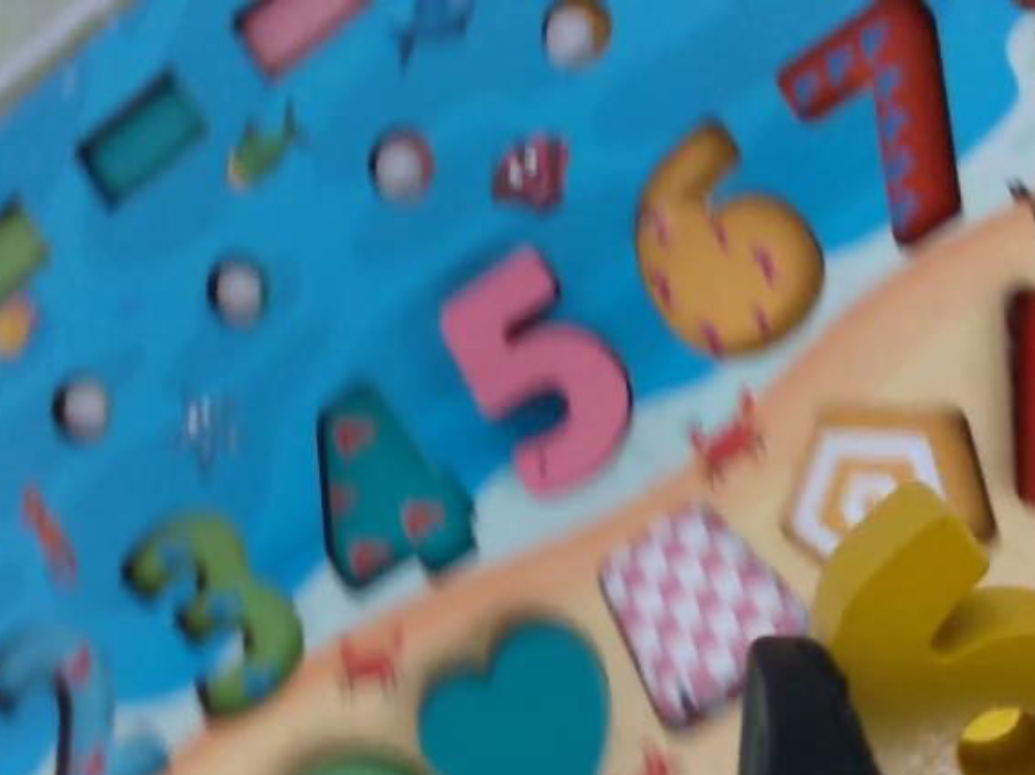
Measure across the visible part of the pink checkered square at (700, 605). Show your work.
Physical span ≈ 3.0 cm
Edges: (632, 656), (759, 561)
Span in the image = √((759 - 632)² + (656 - 561)²) = 159 px
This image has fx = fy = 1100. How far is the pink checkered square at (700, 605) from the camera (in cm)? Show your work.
Depth = focal length · physical span / span in the image = 1100 · 3.0 / 159 = 20.8 cm
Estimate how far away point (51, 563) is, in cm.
22.5
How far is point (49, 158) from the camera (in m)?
0.220
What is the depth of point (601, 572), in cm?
21.0
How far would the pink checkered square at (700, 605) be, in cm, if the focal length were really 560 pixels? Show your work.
Depth = focal length · physical span / span in the image = 560 · 3.0 / 159 = 10.6 cm
